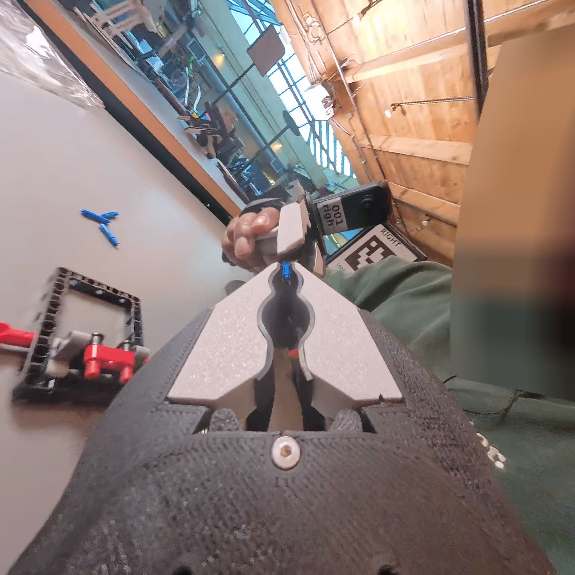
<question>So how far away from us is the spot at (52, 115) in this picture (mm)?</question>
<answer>About 297 mm.</answer>
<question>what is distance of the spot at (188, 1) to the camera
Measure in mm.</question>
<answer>4214 mm or so.</answer>
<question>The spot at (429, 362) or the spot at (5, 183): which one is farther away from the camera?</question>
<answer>The spot at (429, 362) is further away.</answer>
